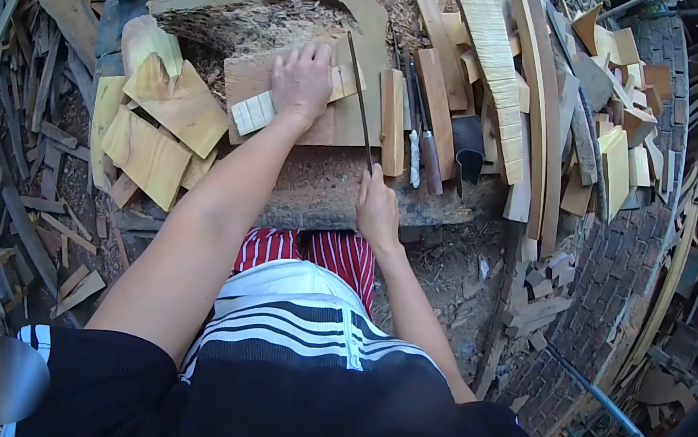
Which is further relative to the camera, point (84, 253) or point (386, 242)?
point (84, 253)

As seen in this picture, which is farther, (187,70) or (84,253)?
(84,253)

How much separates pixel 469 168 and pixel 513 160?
0.354ft

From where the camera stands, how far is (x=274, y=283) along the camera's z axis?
382mm

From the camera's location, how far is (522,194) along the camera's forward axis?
2.049 ft

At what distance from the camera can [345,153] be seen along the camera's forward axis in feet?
2.090

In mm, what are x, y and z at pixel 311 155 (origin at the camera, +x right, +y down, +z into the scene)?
(-80, -133, 623)

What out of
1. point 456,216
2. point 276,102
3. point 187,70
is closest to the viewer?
point 276,102

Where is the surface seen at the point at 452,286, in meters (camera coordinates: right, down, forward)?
(0.568, 0.375, 1.537)

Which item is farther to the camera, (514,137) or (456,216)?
(456,216)

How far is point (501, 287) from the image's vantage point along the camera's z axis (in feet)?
5.163

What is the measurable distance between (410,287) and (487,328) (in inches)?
64.26

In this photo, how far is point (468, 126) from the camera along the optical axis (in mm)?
616

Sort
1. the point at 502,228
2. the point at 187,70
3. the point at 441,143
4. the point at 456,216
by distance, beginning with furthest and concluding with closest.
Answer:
the point at 502,228 → the point at 456,216 → the point at 441,143 → the point at 187,70

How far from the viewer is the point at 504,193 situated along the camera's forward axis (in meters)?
0.737

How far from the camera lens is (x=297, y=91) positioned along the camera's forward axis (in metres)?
0.382

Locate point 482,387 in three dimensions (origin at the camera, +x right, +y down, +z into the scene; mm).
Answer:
(974, 1225, 1742)

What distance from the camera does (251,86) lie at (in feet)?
1.376

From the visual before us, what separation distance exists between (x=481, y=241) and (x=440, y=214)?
3.040 feet

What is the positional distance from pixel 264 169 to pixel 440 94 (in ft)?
1.468

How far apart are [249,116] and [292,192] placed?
9.68 inches

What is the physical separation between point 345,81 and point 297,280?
304 millimetres

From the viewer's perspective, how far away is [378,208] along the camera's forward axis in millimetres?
445
